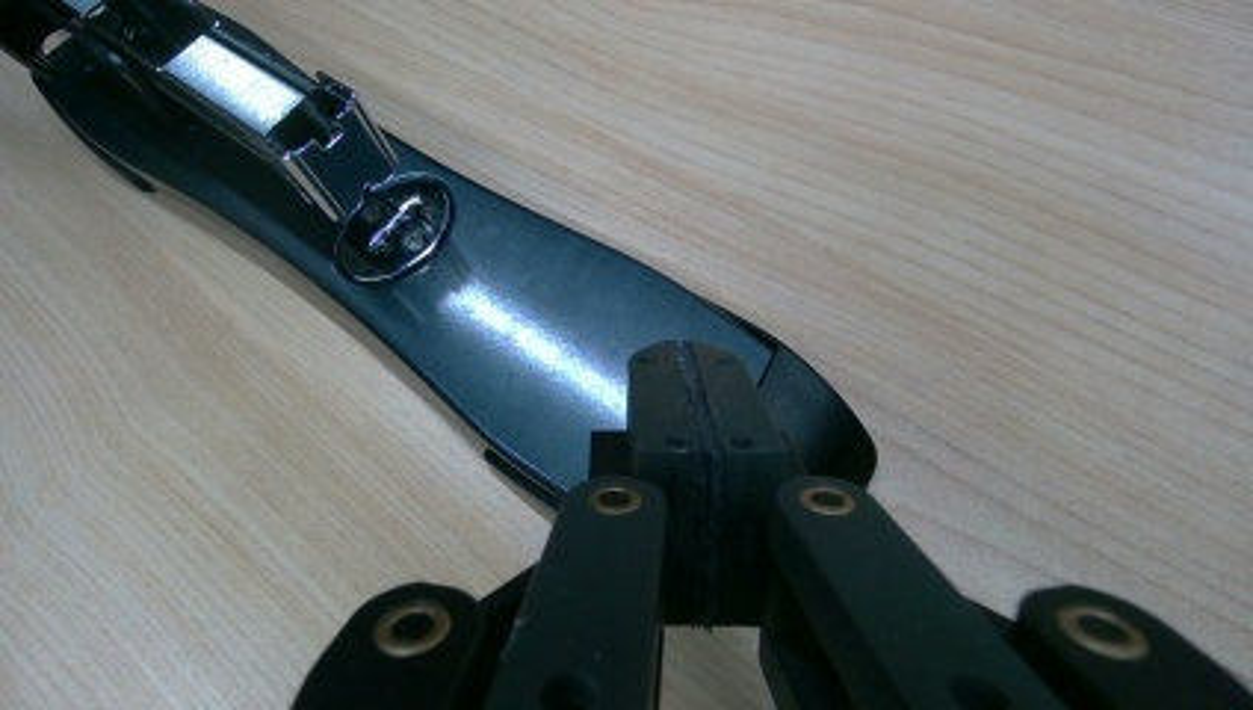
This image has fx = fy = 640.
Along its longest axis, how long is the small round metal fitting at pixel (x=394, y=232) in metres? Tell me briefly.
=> Roughly 0.027m at its longest.
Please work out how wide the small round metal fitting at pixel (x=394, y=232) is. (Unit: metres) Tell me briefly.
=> Something like 0.017m.
